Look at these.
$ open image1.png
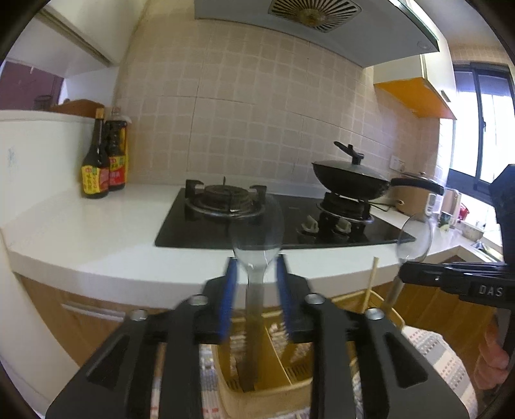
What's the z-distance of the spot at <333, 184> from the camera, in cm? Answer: Around 58.8 centimeters
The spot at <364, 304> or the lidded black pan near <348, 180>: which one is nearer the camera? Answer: The spot at <364, 304>
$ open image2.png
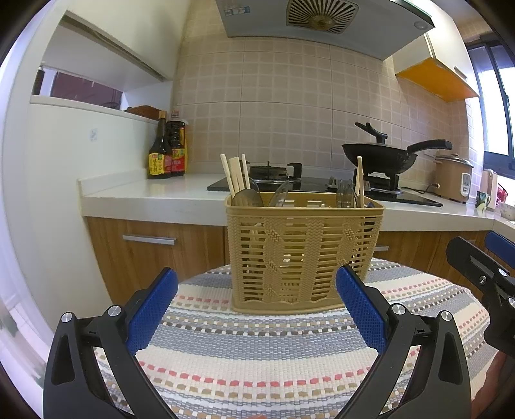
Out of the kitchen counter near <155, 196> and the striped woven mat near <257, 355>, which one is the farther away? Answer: The kitchen counter
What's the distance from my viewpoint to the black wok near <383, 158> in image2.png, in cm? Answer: Around 54.1 centimeters
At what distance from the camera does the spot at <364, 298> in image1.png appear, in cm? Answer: Around 19.0 centimeters
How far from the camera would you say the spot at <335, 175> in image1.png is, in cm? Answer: Around 55.6 centimeters
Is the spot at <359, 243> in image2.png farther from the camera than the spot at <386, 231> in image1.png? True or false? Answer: False
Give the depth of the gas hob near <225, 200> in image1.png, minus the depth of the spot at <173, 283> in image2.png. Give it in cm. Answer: 40.4 centimeters
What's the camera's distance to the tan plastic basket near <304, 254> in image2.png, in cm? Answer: Around 20.9 centimeters
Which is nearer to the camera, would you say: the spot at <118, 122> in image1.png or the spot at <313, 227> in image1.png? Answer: The spot at <313, 227> in image1.png
